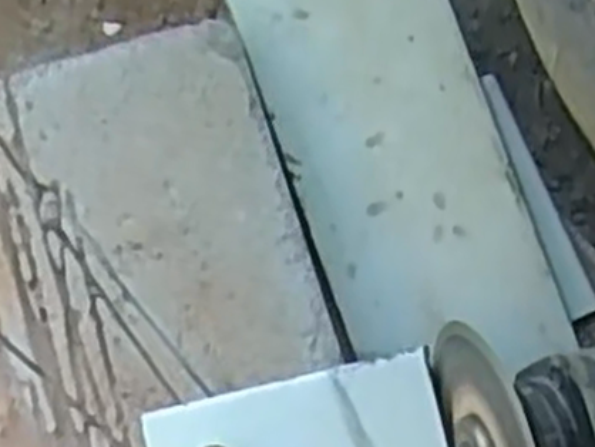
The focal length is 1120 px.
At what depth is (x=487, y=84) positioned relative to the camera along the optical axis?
18.54 inches

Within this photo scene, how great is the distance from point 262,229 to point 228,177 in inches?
1.01

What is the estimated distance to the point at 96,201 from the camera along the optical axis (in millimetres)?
455

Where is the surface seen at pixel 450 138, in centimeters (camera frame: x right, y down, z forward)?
(6.3, -3.5, 46.2)

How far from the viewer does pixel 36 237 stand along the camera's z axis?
45.3cm

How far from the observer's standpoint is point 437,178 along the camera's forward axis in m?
0.46

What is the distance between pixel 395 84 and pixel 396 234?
0.06 m

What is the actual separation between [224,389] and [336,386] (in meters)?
0.04

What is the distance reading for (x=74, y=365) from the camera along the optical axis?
44.1cm

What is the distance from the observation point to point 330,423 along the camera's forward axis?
0.42 metres

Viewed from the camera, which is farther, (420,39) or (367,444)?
(420,39)

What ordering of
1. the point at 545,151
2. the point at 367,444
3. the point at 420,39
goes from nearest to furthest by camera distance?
the point at 367,444 → the point at 420,39 → the point at 545,151

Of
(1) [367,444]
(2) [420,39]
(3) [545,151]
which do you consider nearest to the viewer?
(1) [367,444]

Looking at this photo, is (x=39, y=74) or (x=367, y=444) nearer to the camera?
(x=367, y=444)

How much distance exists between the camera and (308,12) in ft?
1.59

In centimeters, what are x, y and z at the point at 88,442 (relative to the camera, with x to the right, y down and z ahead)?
(-7.9, 8.4, 43.3)

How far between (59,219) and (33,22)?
5.81 inches

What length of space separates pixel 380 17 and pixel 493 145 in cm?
7.3

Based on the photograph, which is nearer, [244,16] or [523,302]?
[523,302]

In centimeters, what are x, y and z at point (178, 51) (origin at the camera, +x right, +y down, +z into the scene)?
(-4.8, -7.0, 47.1)

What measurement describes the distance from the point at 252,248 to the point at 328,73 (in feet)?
0.29

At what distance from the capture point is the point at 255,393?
425 mm

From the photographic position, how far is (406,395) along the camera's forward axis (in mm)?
421
